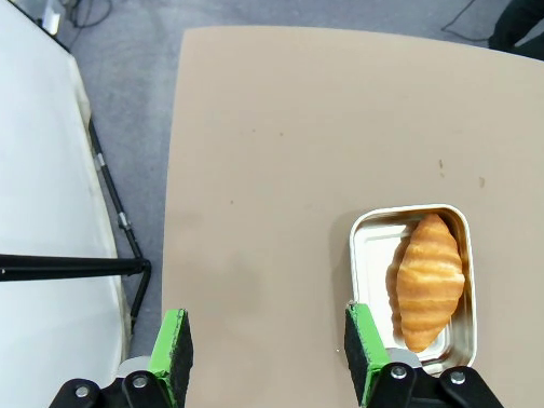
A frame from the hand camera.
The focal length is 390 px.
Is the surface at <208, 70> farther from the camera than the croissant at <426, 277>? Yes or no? Yes.
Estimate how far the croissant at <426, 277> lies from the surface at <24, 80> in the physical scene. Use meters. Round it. About 1.27 meters.
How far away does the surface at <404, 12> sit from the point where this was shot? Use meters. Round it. About 1.45 meters.
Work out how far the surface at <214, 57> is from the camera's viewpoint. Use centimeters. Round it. About 46 centimeters.
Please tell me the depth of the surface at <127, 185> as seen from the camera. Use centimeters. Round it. About 143 centimeters.
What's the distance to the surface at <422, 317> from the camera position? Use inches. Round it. About 14 inches.
